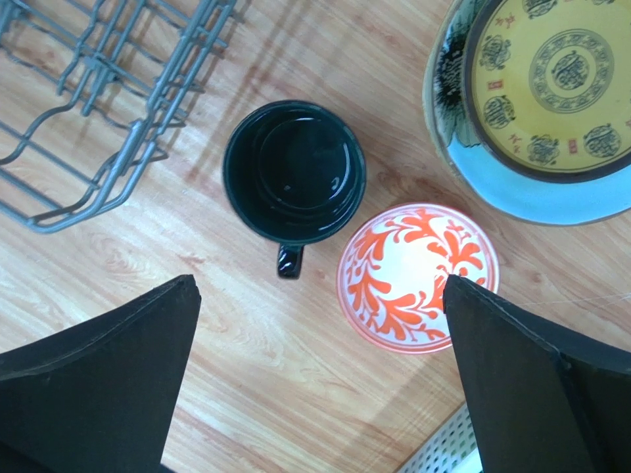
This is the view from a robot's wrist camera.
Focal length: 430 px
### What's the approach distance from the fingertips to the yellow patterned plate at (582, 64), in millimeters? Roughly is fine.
193

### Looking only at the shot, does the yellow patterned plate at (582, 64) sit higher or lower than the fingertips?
higher

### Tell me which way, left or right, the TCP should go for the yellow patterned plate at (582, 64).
right

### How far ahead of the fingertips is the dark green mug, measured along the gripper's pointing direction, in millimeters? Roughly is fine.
174

